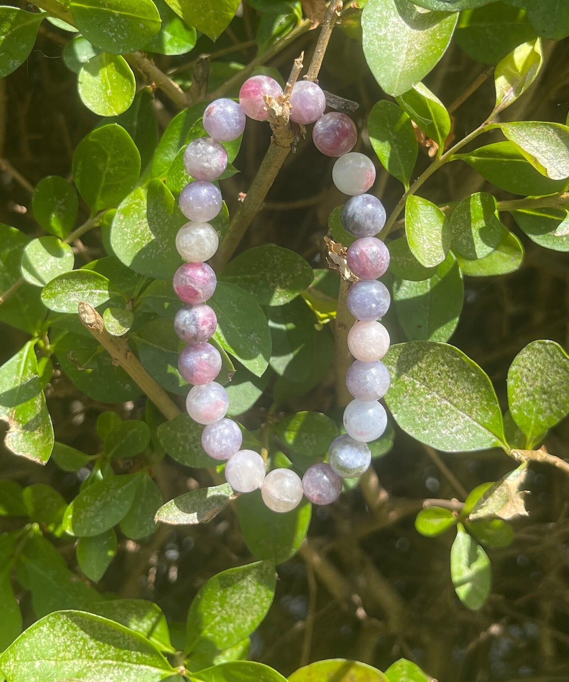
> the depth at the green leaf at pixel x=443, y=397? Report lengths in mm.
182 millimetres.
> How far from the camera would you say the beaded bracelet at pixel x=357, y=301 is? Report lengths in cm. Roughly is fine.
18 centimetres.
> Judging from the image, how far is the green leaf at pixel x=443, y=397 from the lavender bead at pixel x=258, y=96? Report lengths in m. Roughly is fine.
0.07 metres.
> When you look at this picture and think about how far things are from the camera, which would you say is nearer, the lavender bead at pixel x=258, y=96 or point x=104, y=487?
The lavender bead at pixel x=258, y=96.
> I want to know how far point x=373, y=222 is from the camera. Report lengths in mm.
175 millimetres.
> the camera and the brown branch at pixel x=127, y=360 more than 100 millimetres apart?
Yes.
